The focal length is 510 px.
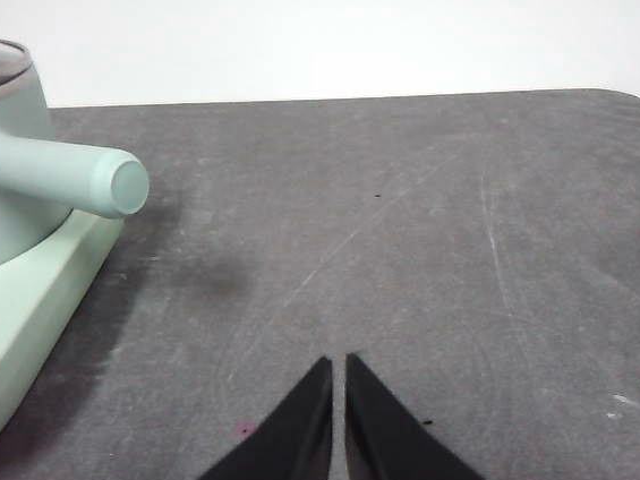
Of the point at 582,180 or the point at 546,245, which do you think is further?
the point at 582,180

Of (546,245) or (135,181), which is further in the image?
(546,245)

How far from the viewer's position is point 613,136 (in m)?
0.559

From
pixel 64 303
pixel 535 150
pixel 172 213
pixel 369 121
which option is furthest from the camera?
pixel 369 121

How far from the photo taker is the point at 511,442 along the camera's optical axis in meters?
0.238

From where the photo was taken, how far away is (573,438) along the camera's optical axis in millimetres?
239

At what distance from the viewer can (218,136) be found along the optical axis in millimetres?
591

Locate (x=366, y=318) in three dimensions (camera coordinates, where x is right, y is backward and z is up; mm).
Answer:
(29, -317, -49)

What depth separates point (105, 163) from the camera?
0.750 feet

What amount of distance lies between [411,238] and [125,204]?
0.225 metres

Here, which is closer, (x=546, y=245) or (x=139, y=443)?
(x=139, y=443)

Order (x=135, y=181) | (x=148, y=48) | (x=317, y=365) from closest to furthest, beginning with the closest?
(x=317, y=365), (x=135, y=181), (x=148, y=48)

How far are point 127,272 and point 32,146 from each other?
136 millimetres

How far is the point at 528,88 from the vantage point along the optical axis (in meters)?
0.706

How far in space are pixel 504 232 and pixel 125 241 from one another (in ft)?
0.969

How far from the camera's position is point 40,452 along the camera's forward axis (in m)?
0.245

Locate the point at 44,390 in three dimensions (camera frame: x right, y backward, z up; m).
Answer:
(-0.147, -0.277, -0.080)

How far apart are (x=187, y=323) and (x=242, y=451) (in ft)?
0.824

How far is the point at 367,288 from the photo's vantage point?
34.3cm

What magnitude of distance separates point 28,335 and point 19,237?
0.067 m

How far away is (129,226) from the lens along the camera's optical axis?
1.382ft

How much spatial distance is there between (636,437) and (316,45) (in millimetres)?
576

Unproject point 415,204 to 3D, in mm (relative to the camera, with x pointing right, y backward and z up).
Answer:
(83, -441, 31)
